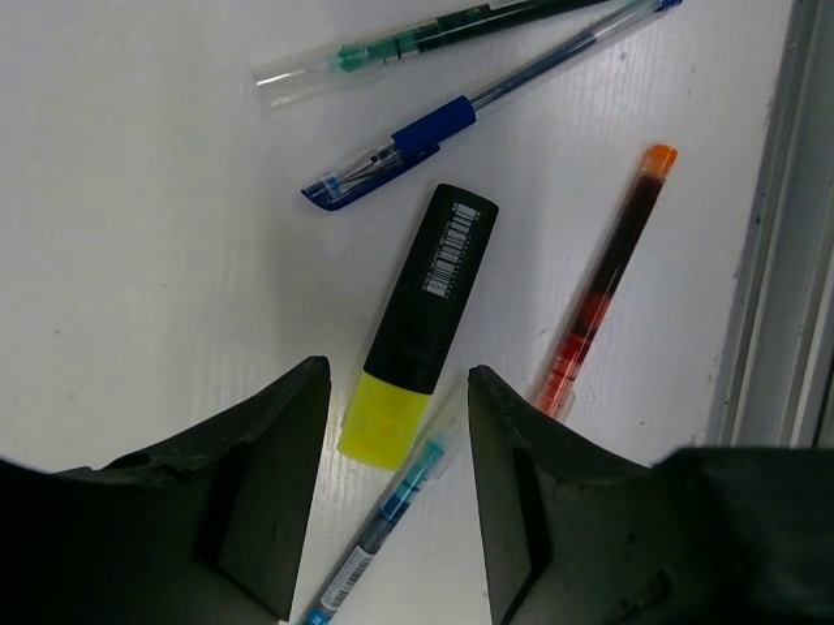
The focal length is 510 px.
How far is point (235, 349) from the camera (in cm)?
19.1
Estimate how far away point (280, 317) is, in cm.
19.1
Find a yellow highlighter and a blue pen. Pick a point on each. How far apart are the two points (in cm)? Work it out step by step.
Yellow highlighter: at (415, 335), depth ~ 18.2 cm
Blue pen: at (409, 146), depth ~ 17.7 cm
Gap across the image ~ 6.6 cm
Depth gap = 18.2 - 17.7 = 0.5 cm
Distance = sqrt(gap across the image**2 + depth gap**2) = sqrt(6.6**2 + 0.5**2) = 6.6 cm
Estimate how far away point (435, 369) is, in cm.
18.6
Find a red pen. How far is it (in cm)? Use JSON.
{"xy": [587, 319], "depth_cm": 19.3}
